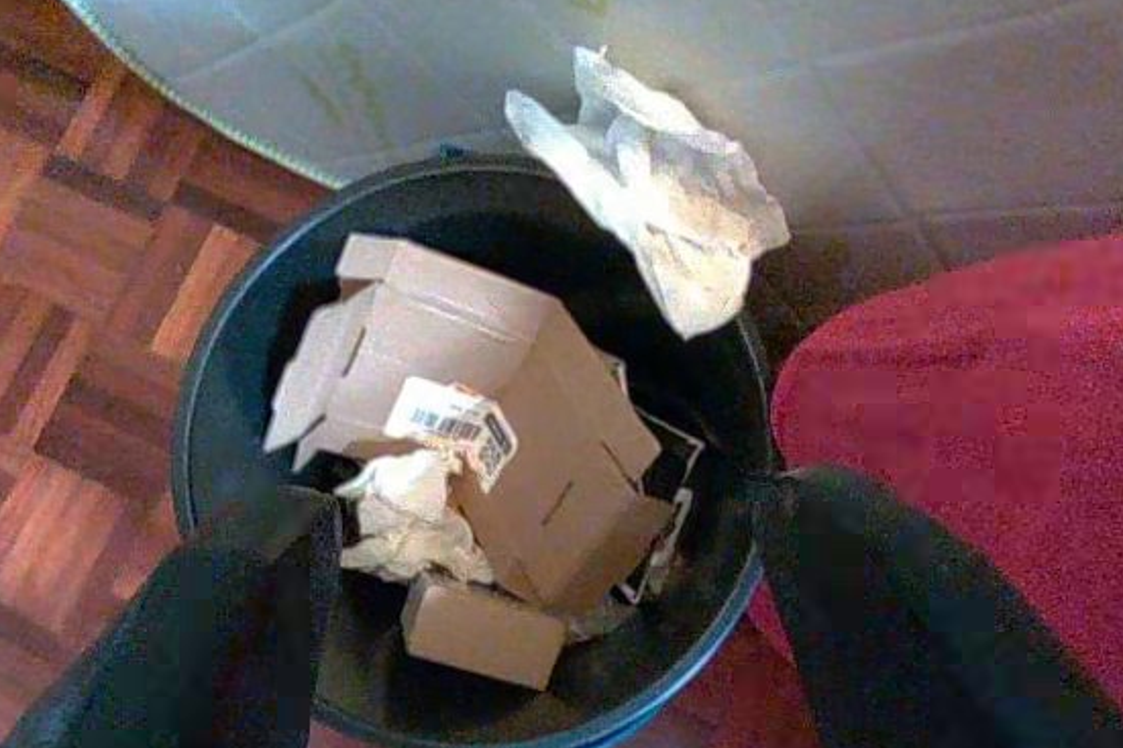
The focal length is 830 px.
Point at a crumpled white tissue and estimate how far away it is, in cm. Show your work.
Location: (657, 172)
Endpoints: (574, 77), (747, 286)
Span in pixels = √((747 - 574)² + (286 - 77)²) = 271 px
Physical span ≈ 13.2 cm
Depth = focal length × physical span / span in pixels = 830 × 13.2 / 271 = 40.4 cm
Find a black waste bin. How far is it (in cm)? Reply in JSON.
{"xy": [215, 378], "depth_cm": 42.0}
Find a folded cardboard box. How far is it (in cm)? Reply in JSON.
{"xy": [496, 420], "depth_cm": 54.6}
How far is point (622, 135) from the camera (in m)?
0.397
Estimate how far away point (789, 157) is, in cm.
39.1
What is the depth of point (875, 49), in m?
0.304
